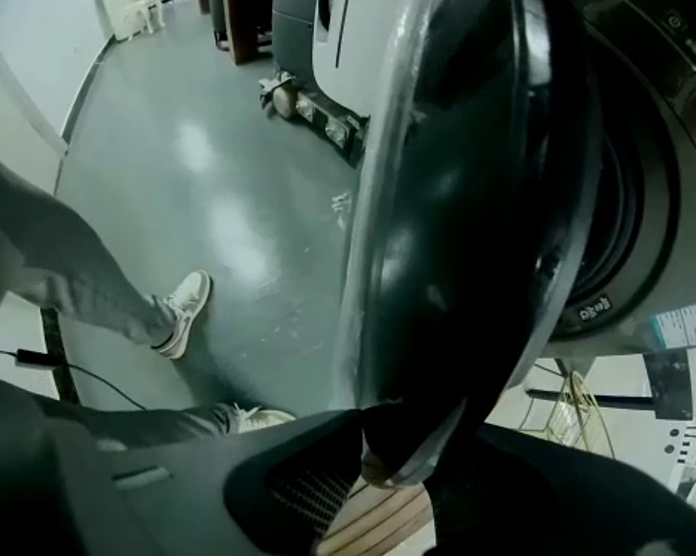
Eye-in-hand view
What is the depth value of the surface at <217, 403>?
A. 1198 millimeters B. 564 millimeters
B.
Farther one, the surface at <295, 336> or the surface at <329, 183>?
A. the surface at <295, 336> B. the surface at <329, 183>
B.
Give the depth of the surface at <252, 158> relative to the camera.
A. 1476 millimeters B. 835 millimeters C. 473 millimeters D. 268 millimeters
B.
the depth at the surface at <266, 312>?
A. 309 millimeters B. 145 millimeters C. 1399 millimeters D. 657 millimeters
D.
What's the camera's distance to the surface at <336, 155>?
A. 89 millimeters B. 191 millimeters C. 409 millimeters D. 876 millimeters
D.
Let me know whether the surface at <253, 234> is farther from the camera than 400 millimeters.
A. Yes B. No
A.
